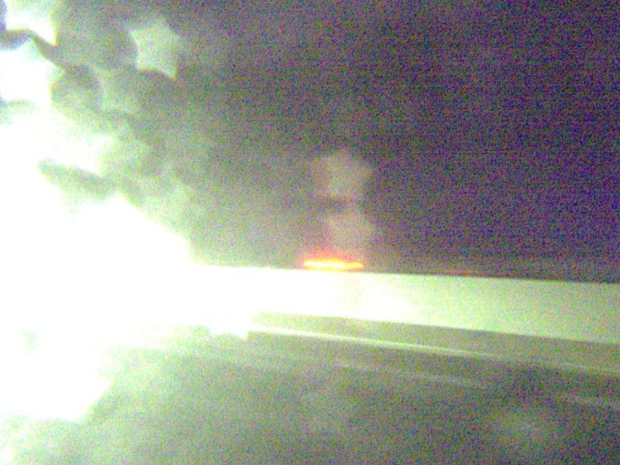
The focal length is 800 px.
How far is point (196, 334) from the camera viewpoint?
1297 cm

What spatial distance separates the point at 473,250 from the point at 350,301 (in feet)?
106

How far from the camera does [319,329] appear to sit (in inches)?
428

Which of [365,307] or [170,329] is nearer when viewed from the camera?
[365,307]

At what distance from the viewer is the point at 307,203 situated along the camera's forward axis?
55.4m

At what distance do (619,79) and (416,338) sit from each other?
41722 millimetres

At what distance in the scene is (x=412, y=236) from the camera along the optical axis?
156ft

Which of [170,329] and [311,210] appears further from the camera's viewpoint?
[311,210]

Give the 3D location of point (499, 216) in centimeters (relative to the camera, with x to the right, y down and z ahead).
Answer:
(1064, -84, 4336)

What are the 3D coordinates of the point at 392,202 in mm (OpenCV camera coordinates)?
(5056, -1722, 47523)

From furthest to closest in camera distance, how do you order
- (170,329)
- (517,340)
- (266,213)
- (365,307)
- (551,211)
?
(266,213)
(551,211)
(170,329)
(365,307)
(517,340)

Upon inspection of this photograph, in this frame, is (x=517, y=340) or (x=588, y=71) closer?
(x=517, y=340)

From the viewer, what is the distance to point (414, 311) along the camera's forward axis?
977 cm

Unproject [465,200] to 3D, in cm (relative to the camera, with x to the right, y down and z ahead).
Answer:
(987, -196, 4922)

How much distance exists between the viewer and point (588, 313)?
8068 millimetres

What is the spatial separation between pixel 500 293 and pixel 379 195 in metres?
39.8

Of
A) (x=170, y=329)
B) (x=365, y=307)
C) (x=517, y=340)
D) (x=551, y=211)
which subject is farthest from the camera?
(x=551, y=211)

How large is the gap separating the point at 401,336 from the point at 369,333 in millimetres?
561

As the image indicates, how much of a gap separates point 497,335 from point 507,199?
3930 cm

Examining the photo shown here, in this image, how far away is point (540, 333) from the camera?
27.8 feet

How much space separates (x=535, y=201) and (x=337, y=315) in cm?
3155

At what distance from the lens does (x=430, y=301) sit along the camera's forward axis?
31.6 feet

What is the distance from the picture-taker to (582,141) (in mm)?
41525
